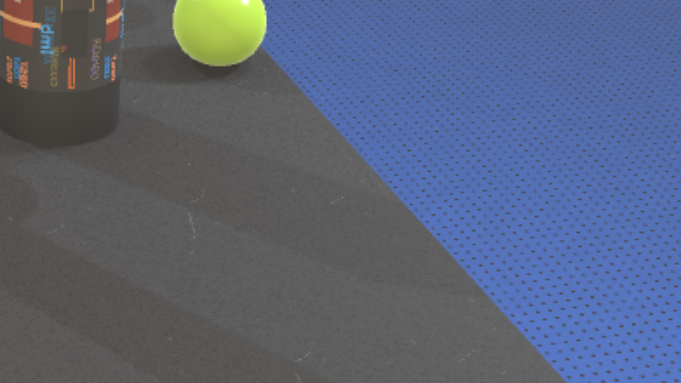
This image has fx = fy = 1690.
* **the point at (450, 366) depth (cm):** 94
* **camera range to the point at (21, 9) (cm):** 109
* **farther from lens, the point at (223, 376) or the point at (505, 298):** point at (505, 298)
